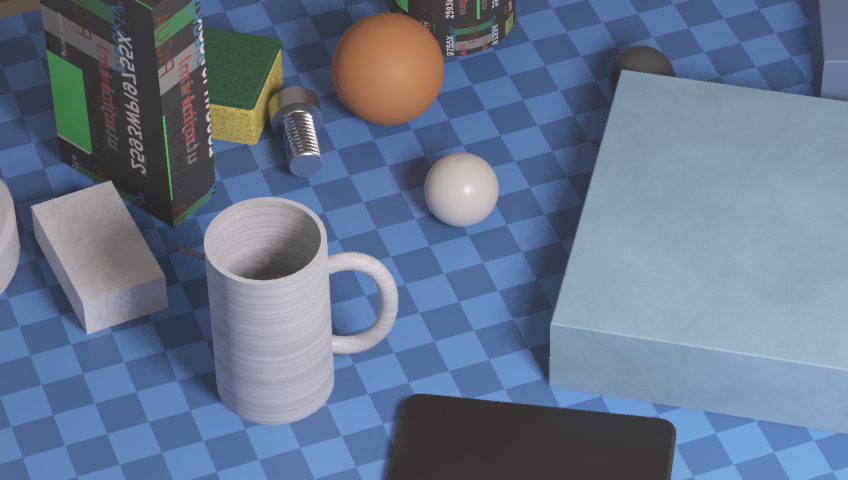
estimated depth of the ball at (387, 68) - 188 cm
range to the block at (99, 257) - 182 cm
the bolt at (298, 127) observed depth - 189 cm
the block at (99, 257) distance from the ball at (387, 68) - 20 cm
the spot at (169, 276) distance from viewpoint - 184 cm
line length the spot at (826, 453) to the bolt at (298, 127) - 37 cm
